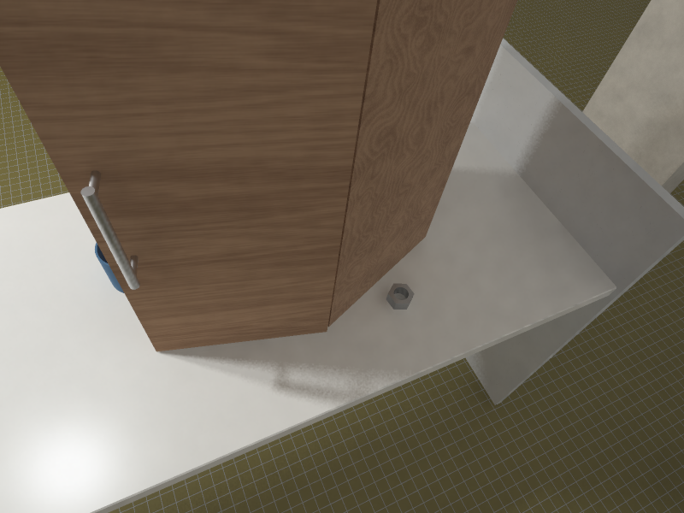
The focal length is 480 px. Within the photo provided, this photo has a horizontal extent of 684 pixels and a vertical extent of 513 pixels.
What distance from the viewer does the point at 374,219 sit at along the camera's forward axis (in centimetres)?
61.8

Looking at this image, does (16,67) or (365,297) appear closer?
(16,67)

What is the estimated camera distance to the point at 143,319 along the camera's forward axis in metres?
0.631

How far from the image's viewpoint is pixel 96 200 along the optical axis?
0.397 metres

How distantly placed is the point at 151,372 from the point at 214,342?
97 mm

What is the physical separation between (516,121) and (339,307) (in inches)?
21.84

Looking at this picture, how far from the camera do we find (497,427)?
1.349 meters

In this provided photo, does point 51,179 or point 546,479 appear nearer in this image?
point 546,479

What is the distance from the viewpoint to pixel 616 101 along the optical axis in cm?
161.9

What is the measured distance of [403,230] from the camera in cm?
75.2

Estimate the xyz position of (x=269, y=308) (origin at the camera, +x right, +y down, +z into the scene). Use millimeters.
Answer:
(-101, 72, 664)

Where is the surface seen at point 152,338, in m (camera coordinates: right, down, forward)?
(-0.268, 0.116, 0.677)

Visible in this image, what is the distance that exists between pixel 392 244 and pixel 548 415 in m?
0.948

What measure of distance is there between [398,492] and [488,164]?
84.6 cm

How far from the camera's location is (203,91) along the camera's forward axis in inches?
14.52

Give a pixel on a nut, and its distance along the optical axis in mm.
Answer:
[403, 291], 807 mm

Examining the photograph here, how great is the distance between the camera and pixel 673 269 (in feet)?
5.714

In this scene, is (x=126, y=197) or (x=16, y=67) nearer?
(x=16, y=67)
